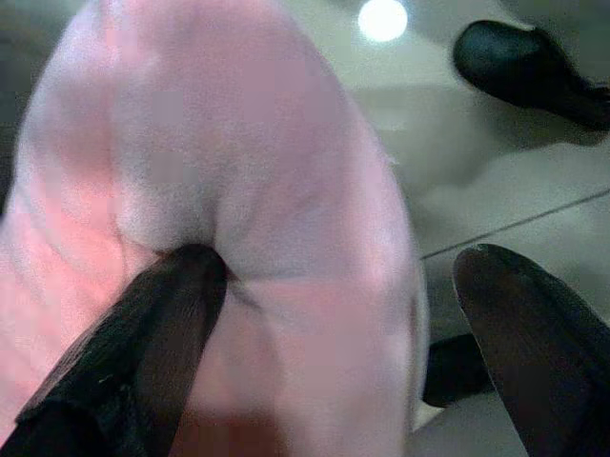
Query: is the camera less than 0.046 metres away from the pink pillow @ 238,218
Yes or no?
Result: No.
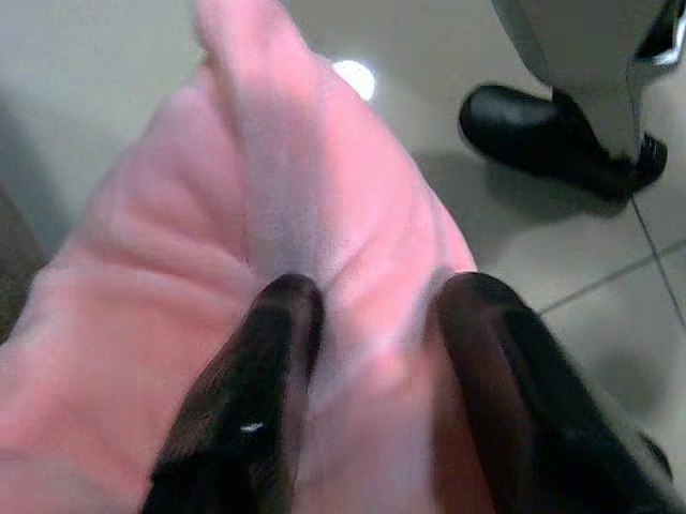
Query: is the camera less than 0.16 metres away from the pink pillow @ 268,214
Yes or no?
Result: Yes.
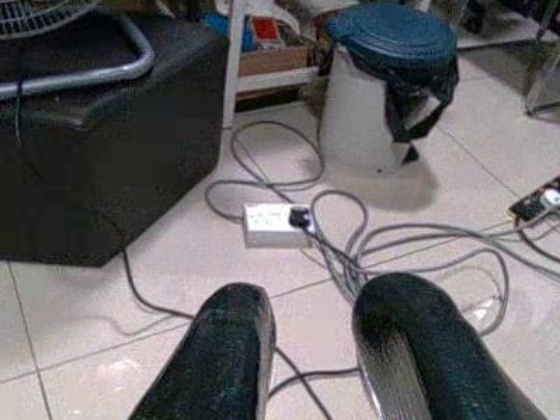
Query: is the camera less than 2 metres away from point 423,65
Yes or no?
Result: Yes.
